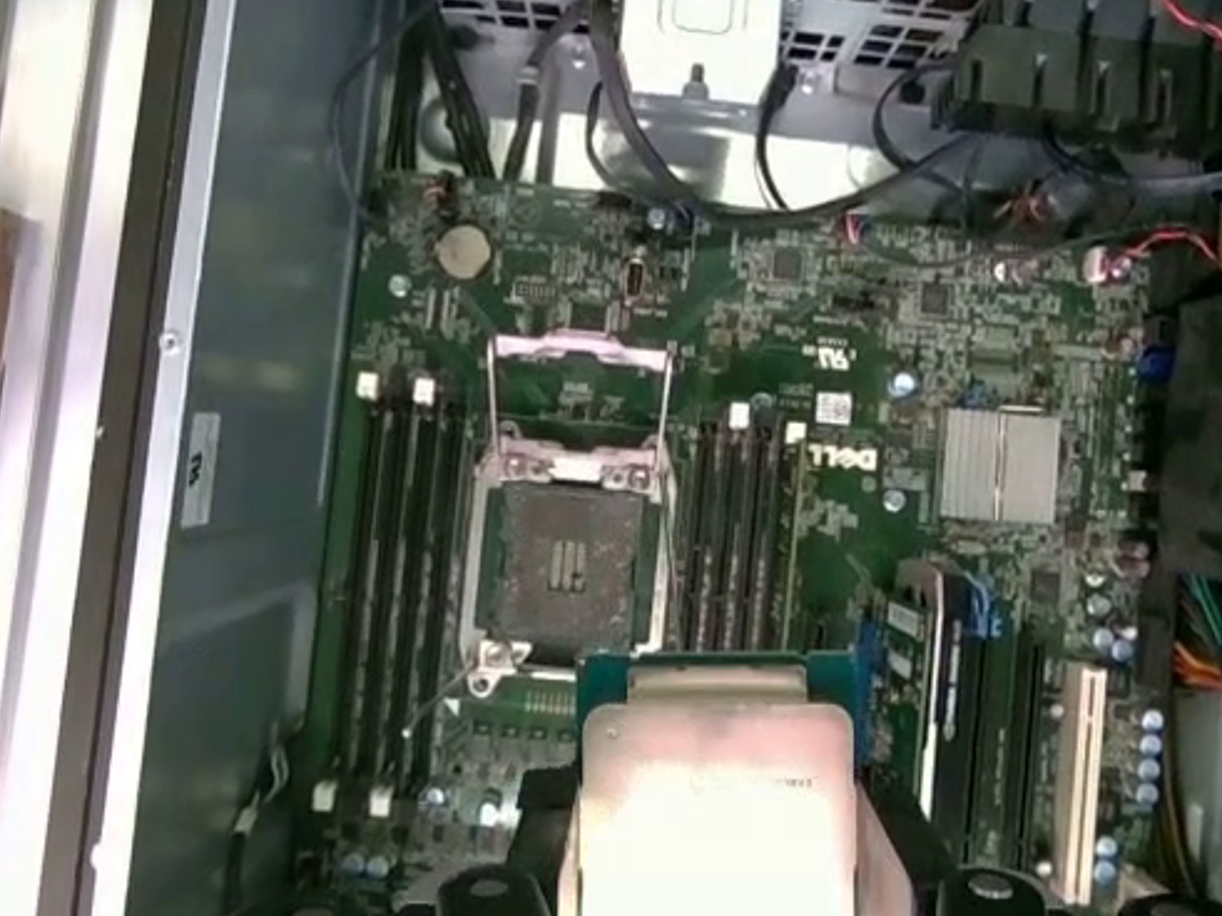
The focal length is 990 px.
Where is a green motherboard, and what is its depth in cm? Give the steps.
Pixel: (630, 431)
Edge pixels: (331, 533), (1134, 608)
Size in the image = sqrt((1134 - 331)^2 + (608 - 533)^2) = 806 px
Actual size: about 30.7 cm
Depth = focal length * actual size / size in the image = 990 * 30.7 / 806 = 37.7 cm
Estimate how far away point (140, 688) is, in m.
0.22
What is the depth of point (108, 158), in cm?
39.5
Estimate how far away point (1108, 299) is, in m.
0.39
